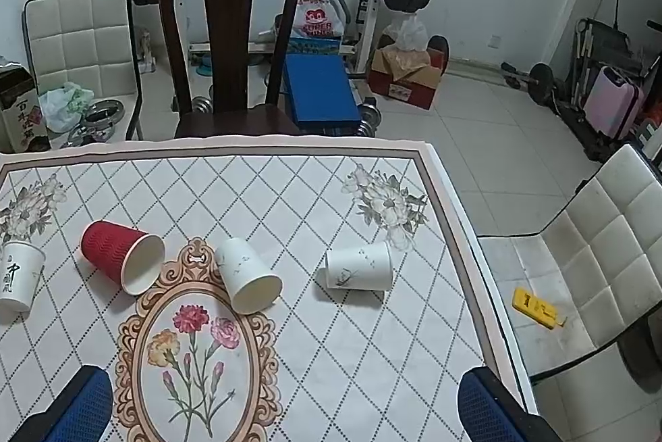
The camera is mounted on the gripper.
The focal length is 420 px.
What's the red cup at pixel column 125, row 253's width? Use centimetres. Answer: approximately 7.4 cm
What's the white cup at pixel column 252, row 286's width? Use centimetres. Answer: approximately 5.8 cm
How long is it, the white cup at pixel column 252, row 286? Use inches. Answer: approximately 4.1 in
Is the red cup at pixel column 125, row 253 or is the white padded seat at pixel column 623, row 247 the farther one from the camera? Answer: the white padded seat
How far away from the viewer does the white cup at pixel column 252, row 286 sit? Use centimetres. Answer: approximately 53.3 cm
